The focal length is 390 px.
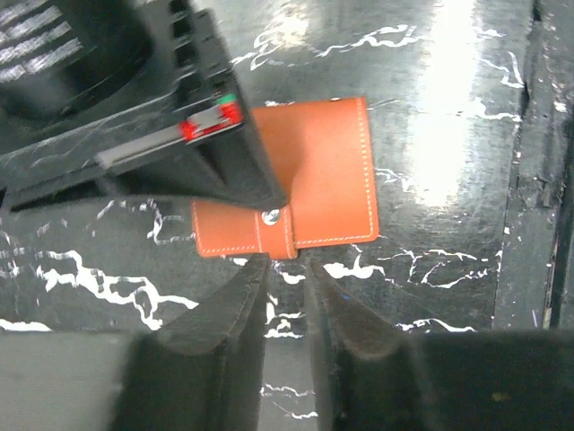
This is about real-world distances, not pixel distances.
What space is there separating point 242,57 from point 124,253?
0.464ft

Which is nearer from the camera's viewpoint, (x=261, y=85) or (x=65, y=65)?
(x=65, y=65)

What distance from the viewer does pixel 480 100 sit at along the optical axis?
0.210 m

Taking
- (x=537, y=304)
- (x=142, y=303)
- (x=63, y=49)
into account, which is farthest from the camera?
(x=142, y=303)

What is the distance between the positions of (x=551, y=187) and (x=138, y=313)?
0.258m

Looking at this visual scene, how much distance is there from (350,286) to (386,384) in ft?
0.602

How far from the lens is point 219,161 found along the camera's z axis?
0.561 feet

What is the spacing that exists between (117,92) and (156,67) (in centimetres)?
1.5

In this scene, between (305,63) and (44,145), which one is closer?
(44,145)

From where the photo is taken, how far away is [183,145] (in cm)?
13.0

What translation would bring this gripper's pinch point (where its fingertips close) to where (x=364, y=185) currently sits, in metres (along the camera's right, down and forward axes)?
(0.043, -0.035, 0.060)

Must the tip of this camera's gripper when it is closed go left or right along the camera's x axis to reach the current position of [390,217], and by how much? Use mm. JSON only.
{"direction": "right", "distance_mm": 60}

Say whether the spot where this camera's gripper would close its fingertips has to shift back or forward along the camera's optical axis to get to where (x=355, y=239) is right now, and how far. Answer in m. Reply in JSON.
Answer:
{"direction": "forward", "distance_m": 0.063}

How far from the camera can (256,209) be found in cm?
20.5

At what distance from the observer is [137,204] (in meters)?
0.244

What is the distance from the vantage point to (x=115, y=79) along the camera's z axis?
4.78 inches

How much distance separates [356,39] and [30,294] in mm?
264

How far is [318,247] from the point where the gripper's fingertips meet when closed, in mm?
80

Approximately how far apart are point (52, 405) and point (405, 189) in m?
0.209

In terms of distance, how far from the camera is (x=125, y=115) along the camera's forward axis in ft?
0.380

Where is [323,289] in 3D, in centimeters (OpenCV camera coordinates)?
(1.0, 2.0, 10.5)

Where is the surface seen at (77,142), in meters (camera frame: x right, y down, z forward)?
(-0.064, -0.022, 0.118)

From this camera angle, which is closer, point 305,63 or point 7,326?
point 305,63

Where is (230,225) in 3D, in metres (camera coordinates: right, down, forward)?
(-0.032, 0.006, 0.221)

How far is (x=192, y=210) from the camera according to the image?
0.751 feet

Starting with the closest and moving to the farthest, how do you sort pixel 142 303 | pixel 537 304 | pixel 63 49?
pixel 63 49, pixel 537 304, pixel 142 303

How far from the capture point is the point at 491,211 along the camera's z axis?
0.211 meters
